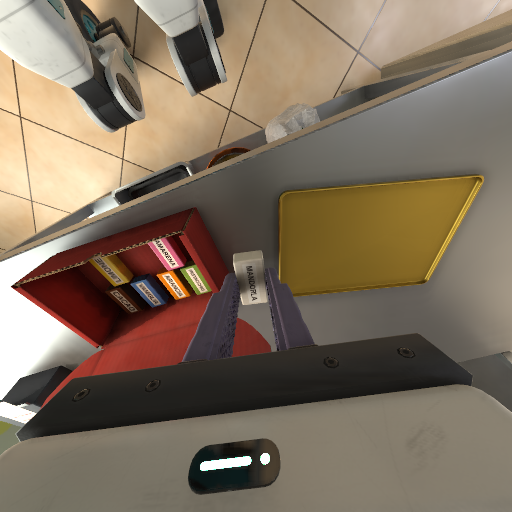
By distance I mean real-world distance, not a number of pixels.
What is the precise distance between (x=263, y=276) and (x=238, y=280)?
24mm

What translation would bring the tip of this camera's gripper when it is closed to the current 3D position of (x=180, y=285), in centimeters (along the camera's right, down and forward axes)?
(-11.4, 2.0, 11.0)

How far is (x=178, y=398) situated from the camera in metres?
0.060

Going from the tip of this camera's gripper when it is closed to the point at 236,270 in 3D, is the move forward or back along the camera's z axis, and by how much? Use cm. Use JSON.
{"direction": "back", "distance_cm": 1.9}

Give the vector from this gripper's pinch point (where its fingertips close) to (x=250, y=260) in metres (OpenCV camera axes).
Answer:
(-0.001, -0.022, -0.024)

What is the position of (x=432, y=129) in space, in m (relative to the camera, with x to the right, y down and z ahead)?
(0.204, -0.147, 0.234)

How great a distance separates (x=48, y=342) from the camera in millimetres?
401

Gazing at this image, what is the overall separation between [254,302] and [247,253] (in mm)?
56

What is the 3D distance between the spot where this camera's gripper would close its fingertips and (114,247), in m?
0.160

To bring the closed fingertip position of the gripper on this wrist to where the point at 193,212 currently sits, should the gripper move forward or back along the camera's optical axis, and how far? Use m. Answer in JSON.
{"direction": "forward", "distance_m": 0.042}

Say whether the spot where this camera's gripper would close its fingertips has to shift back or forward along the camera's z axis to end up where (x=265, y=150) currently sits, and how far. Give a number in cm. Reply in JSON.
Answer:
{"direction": "forward", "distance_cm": 3.1}

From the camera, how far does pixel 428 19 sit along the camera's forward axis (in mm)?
773

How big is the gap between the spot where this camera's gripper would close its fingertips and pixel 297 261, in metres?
0.140

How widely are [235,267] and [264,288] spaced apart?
1.54 inches

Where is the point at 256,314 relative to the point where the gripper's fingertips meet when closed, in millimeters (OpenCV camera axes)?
(5, 89, 190)

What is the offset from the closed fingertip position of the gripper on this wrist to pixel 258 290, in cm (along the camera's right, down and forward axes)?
(0.7, 0.9, -0.3)

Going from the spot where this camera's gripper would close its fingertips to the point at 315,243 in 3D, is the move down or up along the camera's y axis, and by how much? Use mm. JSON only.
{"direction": "up", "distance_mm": 45}

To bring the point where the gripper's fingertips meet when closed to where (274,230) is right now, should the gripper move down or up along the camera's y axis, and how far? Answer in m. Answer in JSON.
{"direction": "up", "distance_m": 0.063}

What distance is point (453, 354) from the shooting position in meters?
0.543

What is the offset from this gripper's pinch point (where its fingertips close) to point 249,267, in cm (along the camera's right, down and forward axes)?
(-0.2, -1.5, -2.0)
